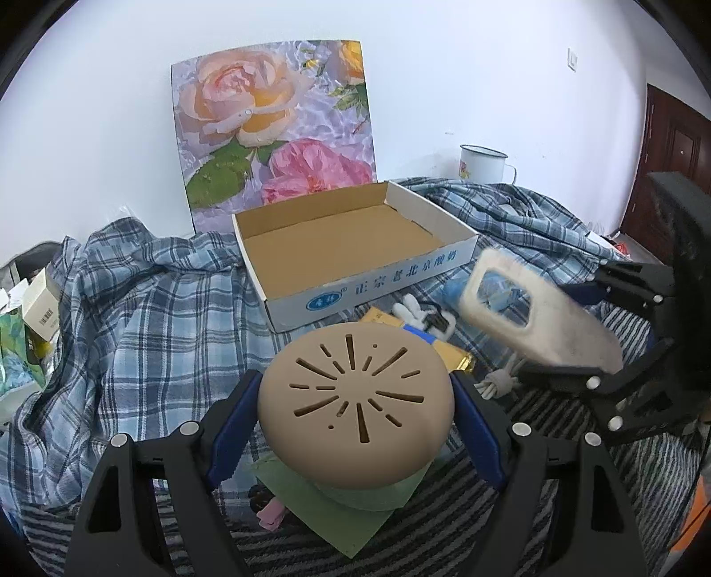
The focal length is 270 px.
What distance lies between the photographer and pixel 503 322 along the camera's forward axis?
0.153 meters

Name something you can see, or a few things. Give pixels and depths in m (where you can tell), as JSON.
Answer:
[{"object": "enamel mug", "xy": [482, 162], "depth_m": 0.447}, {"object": "green sheet", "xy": [356, 511], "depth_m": 0.104}, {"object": "white plush toy", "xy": [427, 315], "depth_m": 0.213}, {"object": "floral panel", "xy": [276, 124], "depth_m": 0.323}, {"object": "yellow packet", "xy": [445, 351]}]

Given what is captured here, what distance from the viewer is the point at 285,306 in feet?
0.681

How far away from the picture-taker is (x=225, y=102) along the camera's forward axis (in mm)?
278

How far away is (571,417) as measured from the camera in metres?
0.143

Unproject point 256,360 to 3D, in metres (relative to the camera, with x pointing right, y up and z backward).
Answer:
(-0.077, -0.047, -0.199)

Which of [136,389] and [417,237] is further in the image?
[417,237]

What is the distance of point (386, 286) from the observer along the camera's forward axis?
253mm

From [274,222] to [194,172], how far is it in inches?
5.79

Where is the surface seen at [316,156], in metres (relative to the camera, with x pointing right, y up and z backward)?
(-0.059, 0.216, -0.368)

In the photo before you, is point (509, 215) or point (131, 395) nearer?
point (131, 395)

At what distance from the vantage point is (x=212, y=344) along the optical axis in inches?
8.55

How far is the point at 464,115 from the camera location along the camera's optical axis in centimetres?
49.9

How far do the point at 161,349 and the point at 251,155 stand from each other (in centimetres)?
28.4

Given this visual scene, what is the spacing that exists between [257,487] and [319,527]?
0.043 meters

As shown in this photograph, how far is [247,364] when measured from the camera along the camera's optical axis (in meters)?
0.193

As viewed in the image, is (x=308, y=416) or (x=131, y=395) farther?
(x=131, y=395)

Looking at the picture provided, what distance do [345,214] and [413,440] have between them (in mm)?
350
